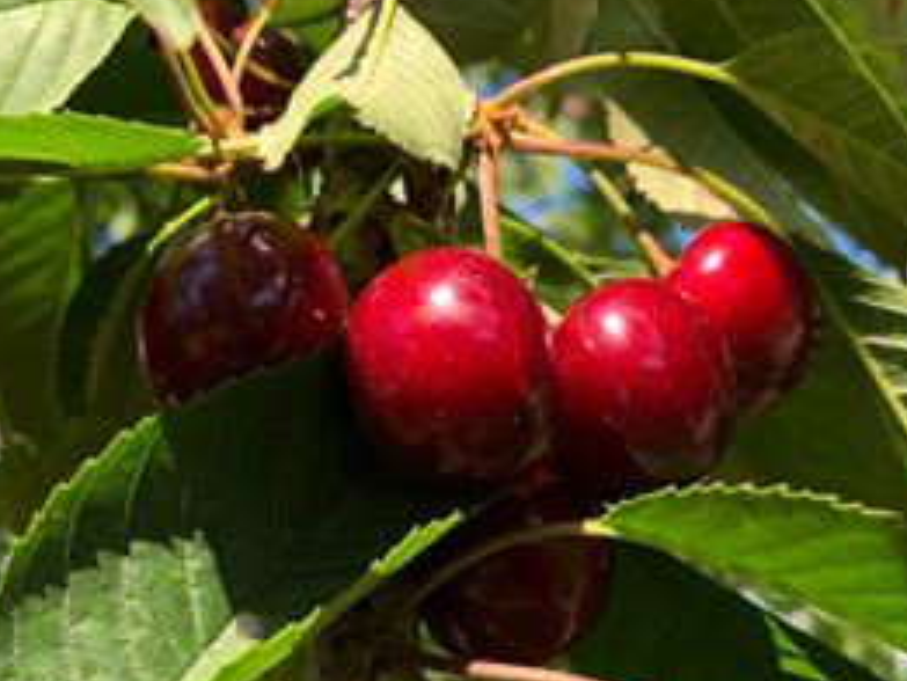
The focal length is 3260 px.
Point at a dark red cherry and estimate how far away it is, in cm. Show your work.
Position in the image: (450, 370)
Edges: (411, 255), (488, 481)
Size in pixels = sqrt((488 - 411)**2 + (481 - 255)**2) = 239 px
Real size ~ 2.5 cm
Depth = focal length * real size / size in pixels = 3260 * 2.5 / 239 = 34.1 cm
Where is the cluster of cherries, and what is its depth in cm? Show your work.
Position in the image: (502, 387)
Edges: (140, 331), (773, 401)
Size in pixels = sqrt((773 - 140)**2 + (401 - 331)**2) = 637 px
Real size ~ 6.8 cm
Depth = focal length * real size / size in pixels = 3260 * 6.8 / 637 = 34.8 cm
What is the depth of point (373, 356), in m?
0.339
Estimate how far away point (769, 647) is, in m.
0.371
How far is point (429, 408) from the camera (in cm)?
33.8
